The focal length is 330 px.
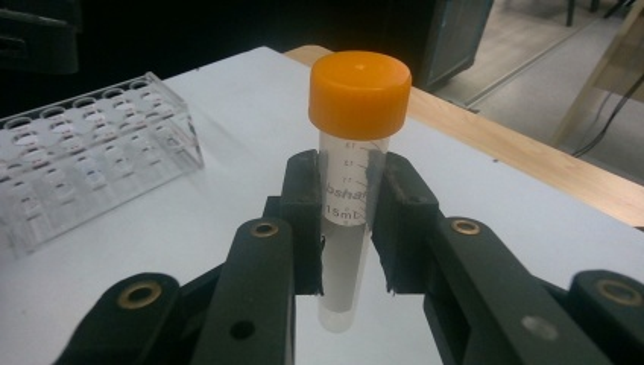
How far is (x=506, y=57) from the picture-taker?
219.6 cm

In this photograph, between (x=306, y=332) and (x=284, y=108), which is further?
(x=284, y=108)

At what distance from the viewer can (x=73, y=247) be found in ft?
0.853

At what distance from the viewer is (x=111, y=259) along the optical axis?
0.254m

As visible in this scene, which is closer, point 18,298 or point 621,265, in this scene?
point 18,298

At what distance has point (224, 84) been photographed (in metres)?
0.452

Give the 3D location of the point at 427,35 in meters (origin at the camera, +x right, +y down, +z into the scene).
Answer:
(0.443, -0.614, 1.377)

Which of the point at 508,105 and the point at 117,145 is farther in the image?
the point at 508,105

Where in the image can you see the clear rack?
(84, 155)

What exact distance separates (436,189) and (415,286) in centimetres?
24.9

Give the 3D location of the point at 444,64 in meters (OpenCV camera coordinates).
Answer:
(0.609, -0.585, 1.635)

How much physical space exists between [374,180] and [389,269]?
0.075ft

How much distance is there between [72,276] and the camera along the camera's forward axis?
0.795ft

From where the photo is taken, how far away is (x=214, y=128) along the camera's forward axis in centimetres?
37.9

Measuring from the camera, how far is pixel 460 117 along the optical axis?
441 millimetres

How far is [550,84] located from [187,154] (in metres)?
2.253

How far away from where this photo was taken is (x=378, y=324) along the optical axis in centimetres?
22.1

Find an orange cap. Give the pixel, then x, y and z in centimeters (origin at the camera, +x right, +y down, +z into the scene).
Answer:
(359, 102), at (0.7, -1.5, 6.2)

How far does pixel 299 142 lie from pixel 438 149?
0.493 ft
